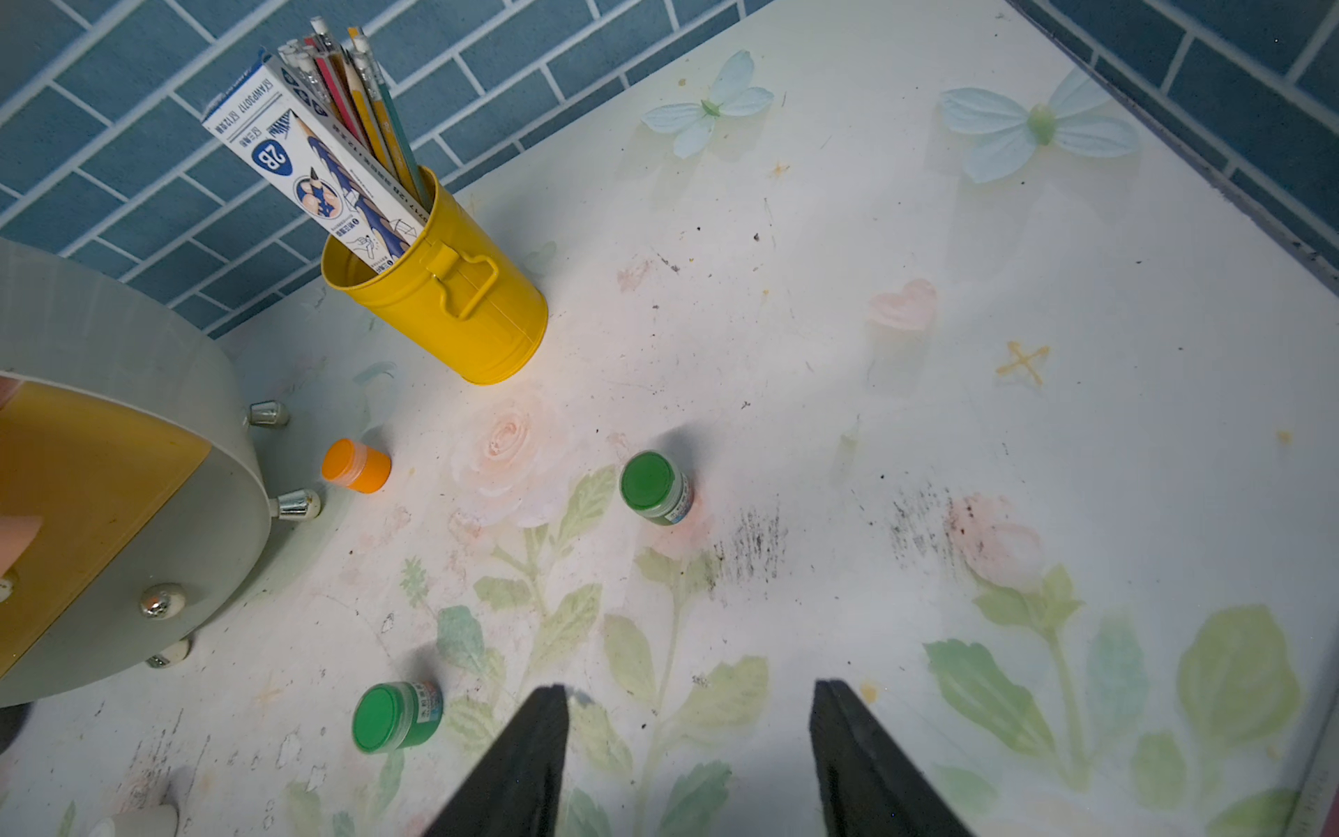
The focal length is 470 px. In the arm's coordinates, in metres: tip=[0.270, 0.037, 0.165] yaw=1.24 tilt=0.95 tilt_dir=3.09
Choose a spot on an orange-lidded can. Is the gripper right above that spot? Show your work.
Orange-lidded can: pixel (354, 468)
Going straight down, the gripper lands at: (796, 685)
Error right in the picture ≈ -0.315 m
Error up in the picture ≈ 0.135 m
Picture right, in the arm's axes = (cos(yaw), sin(yaw)) = (cos(1.24), sin(1.24)) = (0.325, 0.946)
Picture up, in the arm's axes = (-sin(yaw), cos(yaw)) = (-0.946, 0.325)
Move = error right × picture right + error up × picture up = -0.315 × (0.325, 0.946) + 0.135 × (-0.946, 0.325) = (-0.230, -0.254) m
New position = tip + move = (0.270, 0.037) + (-0.230, -0.254) = (0.040, -0.217) m
Length of the move = √((-0.230)² + (-0.254)²) = 0.343 m
Lined up (within 0.02 m)? 0.343 ≥ 0.02, so no
